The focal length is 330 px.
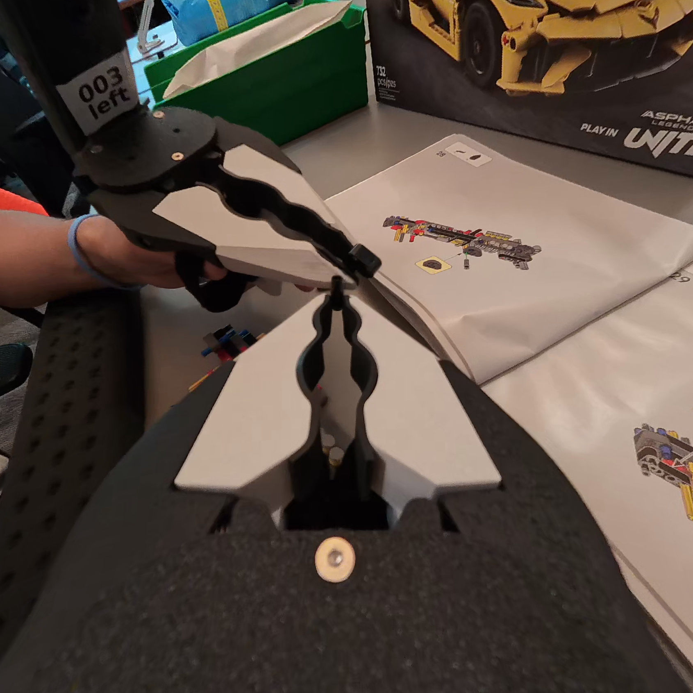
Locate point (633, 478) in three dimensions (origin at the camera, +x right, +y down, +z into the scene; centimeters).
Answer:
(14.2, 6.4, 17.0)

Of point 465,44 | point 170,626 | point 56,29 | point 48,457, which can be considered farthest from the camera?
point 465,44

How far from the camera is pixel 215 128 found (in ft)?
0.57

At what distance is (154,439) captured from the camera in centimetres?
7.3

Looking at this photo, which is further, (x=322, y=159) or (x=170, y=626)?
(x=322, y=159)

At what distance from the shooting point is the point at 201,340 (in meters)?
0.29

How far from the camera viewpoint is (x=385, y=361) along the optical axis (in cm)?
9.5

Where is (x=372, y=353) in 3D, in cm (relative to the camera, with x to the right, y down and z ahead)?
(0.8, 0.1, 9.8)

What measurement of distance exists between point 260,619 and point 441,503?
3.5cm

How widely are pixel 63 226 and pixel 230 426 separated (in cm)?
30.6

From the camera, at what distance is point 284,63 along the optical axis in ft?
1.24

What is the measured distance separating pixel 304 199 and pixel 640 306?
0.22 m

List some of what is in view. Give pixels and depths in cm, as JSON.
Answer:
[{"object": "green plastic bin", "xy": [288, 83], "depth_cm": 39.6}, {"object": "dark set box", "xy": [544, 45], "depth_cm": 27.4}, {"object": "thin black pin", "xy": [336, 285], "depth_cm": 14.4}]

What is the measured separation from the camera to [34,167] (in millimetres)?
935

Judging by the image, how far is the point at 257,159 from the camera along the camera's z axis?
170 millimetres

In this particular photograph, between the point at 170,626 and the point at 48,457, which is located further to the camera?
the point at 48,457

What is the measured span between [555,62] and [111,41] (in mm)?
335

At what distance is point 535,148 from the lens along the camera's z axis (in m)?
0.33
